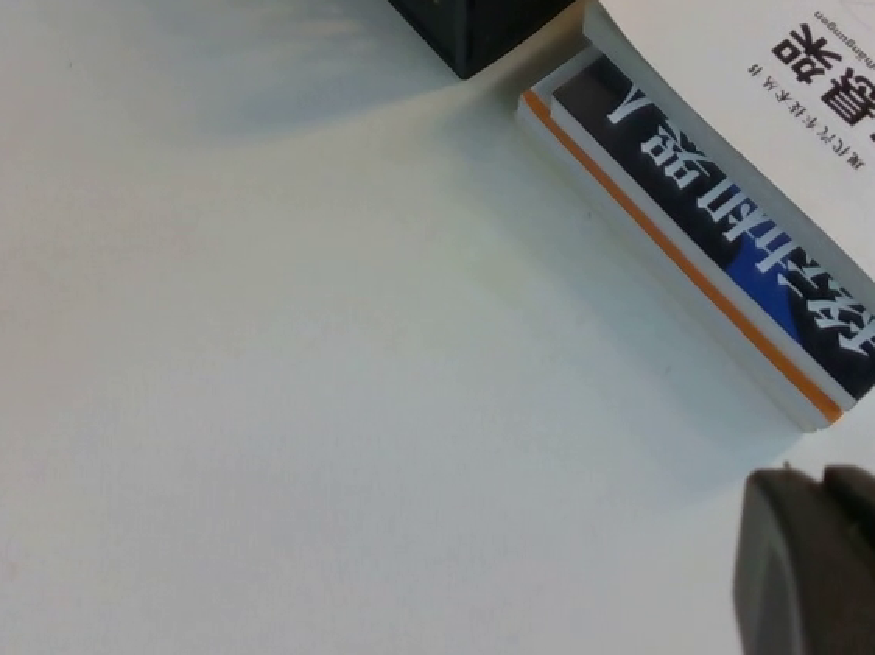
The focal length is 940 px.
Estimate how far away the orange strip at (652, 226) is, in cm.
39.1
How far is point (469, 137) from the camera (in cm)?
44.8
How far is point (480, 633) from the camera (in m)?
0.376
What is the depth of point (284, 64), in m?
0.467
